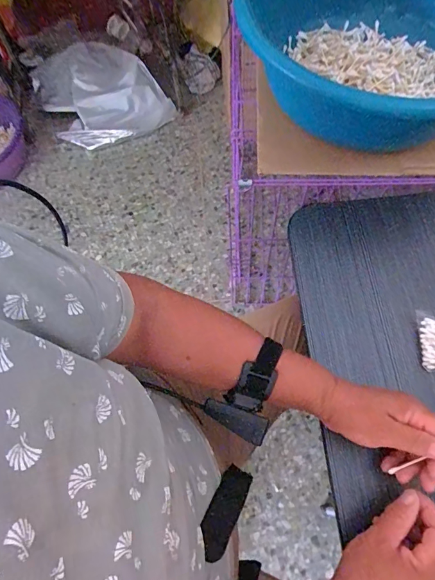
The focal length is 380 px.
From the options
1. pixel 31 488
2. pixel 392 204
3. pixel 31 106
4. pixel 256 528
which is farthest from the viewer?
pixel 31 106

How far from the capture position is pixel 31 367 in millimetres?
206

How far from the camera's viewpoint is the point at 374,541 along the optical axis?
33.9 cm

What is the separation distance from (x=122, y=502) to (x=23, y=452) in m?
0.07

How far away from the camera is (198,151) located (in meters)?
1.15

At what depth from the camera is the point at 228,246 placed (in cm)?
105.2

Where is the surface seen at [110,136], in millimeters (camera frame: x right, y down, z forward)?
(-319, -454, 1134)

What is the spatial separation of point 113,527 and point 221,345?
190 millimetres

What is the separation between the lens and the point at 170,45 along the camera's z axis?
4.176 feet

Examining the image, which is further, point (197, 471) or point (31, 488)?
point (197, 471)

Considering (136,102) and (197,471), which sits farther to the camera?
(136,102)

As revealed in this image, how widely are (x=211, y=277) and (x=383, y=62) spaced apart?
0.62m

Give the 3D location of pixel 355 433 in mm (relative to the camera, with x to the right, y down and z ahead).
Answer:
(134, 139, 369)

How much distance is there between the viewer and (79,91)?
112.3cm

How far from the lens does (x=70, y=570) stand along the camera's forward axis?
19.6cm

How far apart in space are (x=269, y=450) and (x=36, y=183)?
39.33 inches

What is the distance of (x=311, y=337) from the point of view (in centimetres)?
47.6

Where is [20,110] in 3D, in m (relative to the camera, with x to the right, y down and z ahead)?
(-0.618, -0.566, 1.199)

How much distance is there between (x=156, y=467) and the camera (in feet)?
0.88

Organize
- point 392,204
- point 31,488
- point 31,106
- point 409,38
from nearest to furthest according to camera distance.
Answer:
1. point 31,488
2. point 392,204
3. point 409,38
4. point 31,106

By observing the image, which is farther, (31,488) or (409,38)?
(409,38)

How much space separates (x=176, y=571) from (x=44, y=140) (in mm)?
1283
